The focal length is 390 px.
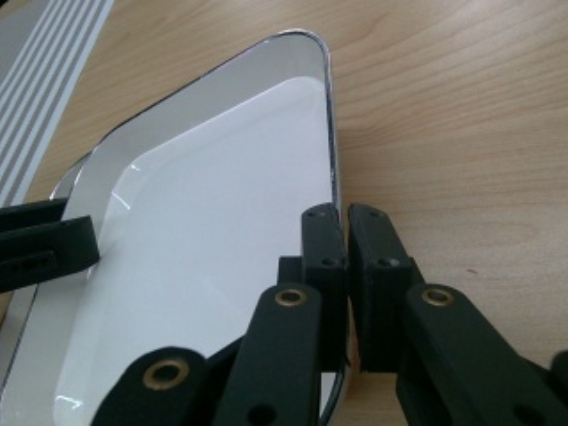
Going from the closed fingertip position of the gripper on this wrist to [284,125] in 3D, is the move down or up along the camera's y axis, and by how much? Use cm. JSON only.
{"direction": "up", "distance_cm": 4.6}

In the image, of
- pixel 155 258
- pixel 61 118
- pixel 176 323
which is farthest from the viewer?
pixel 61 118

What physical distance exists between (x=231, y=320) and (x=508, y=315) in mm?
93

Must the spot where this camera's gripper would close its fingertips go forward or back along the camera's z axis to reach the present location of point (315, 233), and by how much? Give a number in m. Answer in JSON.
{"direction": "back", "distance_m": 0.024}

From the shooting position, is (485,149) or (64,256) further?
(64,256)

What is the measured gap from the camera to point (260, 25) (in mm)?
254

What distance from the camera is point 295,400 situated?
0.048 meters

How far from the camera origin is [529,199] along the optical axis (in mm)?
125

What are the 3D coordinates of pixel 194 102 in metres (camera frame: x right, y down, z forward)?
(-0.045, -0.056, 0.197)

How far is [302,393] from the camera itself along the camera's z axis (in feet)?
0.161

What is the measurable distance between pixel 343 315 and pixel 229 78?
5.61 inches

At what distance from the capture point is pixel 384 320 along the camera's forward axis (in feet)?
0.241

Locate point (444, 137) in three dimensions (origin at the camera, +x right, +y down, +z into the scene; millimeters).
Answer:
(65, -31, 152)

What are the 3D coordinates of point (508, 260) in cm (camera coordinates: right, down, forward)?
(7.3, 1.5, 12.0)

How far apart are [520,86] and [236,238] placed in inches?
5.12

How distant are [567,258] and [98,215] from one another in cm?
21.1

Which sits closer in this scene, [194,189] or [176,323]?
[176,323]

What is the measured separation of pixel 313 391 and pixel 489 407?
0.85 inches

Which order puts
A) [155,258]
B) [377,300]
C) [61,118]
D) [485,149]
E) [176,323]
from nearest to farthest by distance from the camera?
[377,300]
[485,149]
[176,323]
[155,258]
[61,118]

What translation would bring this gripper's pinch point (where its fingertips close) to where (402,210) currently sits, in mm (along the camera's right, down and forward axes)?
(29, -7, 35)

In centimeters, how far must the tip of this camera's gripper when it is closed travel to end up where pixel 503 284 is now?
5.6

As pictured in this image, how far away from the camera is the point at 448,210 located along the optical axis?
13.8 cm

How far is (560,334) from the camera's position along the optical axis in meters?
0.105

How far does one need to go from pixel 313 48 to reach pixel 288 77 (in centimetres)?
2.1

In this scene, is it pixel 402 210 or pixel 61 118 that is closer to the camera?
pixel 402 210

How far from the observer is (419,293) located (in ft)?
0.225

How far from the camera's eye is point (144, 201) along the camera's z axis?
0.209 meters
